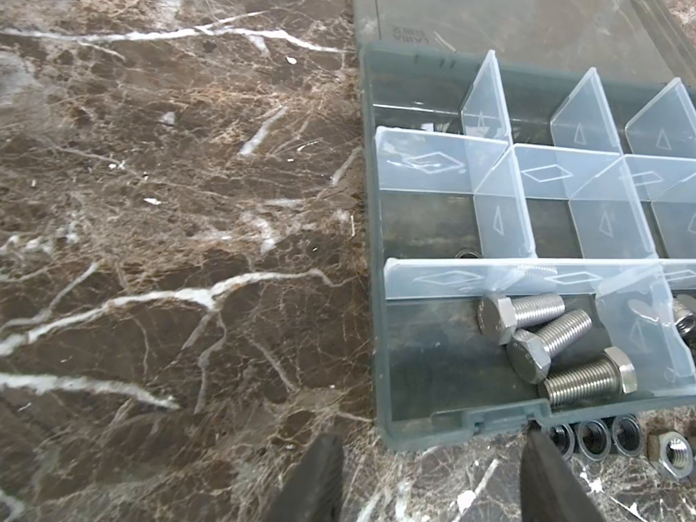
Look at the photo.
- Which is the far one, the point at 679,8 or the organizer box at 482,422?
A. the point at 679,8
B. the organizer box at 482,422
- A
- Which is the far one, the point at 30,431 or the point at 529,39?
A. the point at 30,431
B. the point at 529,39
- B
- Which is the far one, the point at 130,463 or the point at 58,140?
A. the point at 58,140
B. the point at 130,463
- A
- The point at 491,255 is how far from the camera?
A. 226 millimetres
B. 435 millimetres
- A
- I'd like the distance from the camera to the point at 352,161.
A. 945 millimetres
B. 611 millimetres
C. 255 millimetres
D. 395 millimetres
- C
